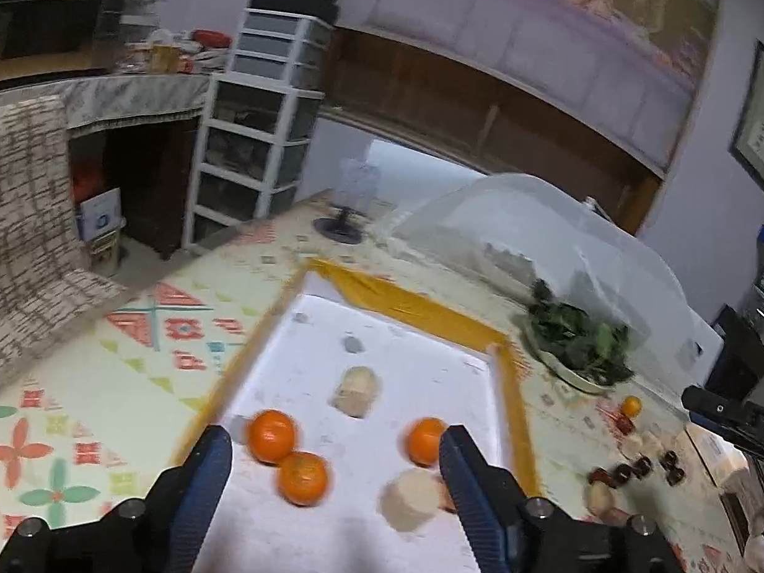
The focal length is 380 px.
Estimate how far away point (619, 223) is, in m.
1.284
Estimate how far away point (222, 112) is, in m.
1.325
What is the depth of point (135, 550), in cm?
5.9
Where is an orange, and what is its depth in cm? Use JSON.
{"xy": [303, 474], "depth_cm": 20.9}
